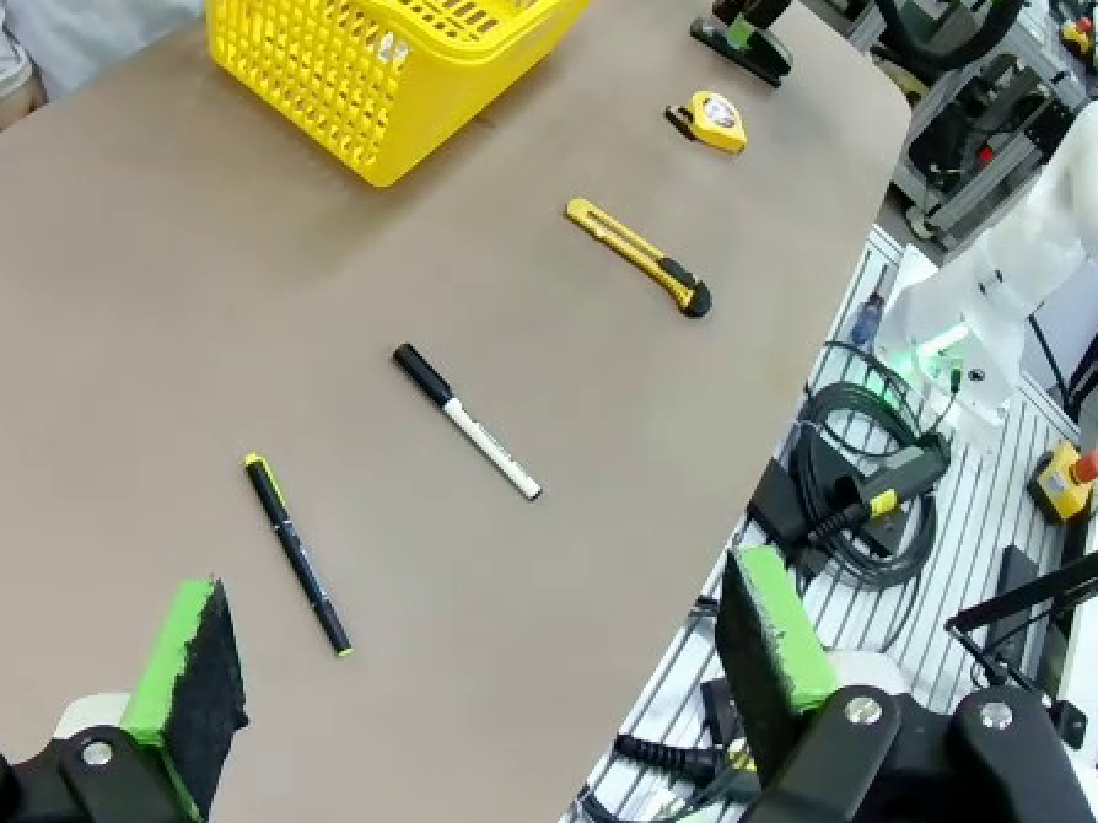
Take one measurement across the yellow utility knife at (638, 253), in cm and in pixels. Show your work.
True size ≈ 14.6 cm
Edges: (574, 199), (708, 311)
Size in the image = √((708 - 574)² + (311 - 199)²) = 175 px
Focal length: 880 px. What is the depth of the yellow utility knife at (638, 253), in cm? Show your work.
Distance from the camera = focal length × true size / size in the image = 880 × 14.6 / 175 = 73.4 cm
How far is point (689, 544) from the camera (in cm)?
61.3
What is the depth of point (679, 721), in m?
0.700
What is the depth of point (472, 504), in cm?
57.7
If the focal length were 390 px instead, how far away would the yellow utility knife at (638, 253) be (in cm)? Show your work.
Distance from the camera = focal length × true size / size in the image = 390 × 14.6 / 175 = 32.5 cm
